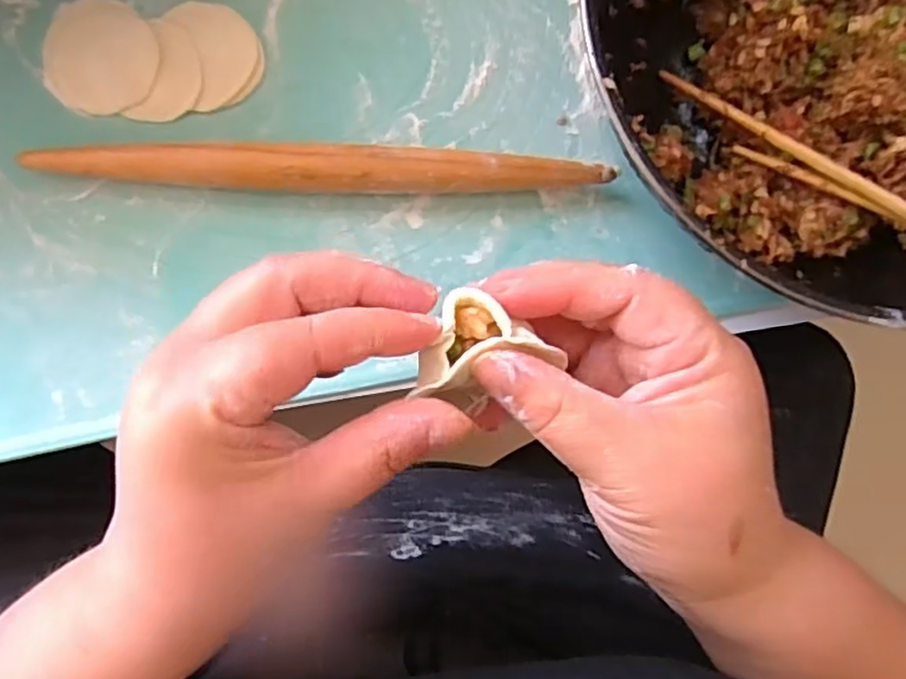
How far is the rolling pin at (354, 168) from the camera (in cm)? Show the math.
Edges: (22, 168), (617, 172)
Physical span ≈ 33.2 cm
Span in the image = √((617 − 22)² + (172 − 168)²) = 595 px
Focal length ≈ 660 px
Depth = focal length × physical span ÷ span in the image = 660 × 33.2 ÷ 595 = 36.8 cm
